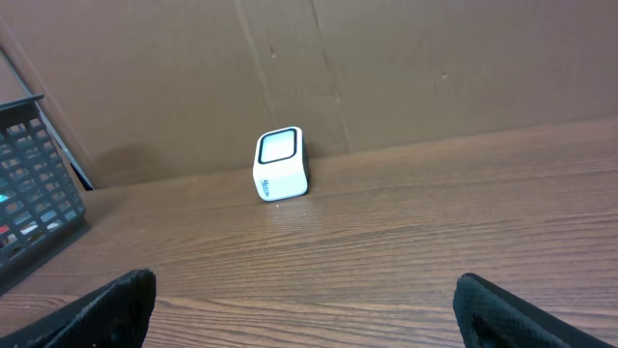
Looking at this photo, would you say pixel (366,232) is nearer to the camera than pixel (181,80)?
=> yes
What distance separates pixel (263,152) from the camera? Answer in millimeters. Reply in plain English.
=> About 568mm from the camera.
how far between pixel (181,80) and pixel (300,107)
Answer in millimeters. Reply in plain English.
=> 280mm
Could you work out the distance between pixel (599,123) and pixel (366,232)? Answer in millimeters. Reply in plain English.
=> Approximately 411mm.
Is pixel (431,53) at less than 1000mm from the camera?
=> yes
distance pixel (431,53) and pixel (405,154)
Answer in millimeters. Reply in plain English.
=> Around 175mm.
